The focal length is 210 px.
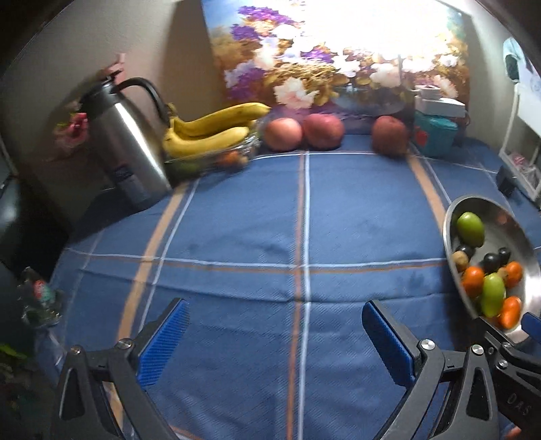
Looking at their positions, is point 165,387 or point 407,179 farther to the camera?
point 407,179

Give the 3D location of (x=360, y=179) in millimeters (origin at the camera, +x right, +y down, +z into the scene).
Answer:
(138, -93, 299)

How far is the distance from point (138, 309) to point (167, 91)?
49.2 centimetres

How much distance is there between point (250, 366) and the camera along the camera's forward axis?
174mm

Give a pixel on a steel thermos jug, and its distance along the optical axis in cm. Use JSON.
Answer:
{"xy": [128, 145], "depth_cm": 27.1}

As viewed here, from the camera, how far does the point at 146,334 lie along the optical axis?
71mm

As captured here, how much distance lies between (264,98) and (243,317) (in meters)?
0.408

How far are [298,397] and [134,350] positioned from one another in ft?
0.510

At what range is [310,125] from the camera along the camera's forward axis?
339mm

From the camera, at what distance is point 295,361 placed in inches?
6.71

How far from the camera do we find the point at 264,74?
0.325m

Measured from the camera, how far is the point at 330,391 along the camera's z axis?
0.147 metres

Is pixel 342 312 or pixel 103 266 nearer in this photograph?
pixel 342 312

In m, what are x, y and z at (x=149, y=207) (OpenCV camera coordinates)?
(-0.248, -0.061, 0.358)

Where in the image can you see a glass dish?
(247,145)

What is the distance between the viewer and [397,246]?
0.221 m

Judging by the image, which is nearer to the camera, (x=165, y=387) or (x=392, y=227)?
(x=165, y=387)

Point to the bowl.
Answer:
[474, 200]

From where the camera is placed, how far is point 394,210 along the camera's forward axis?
0.253 m

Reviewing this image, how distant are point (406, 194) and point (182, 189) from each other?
394mm
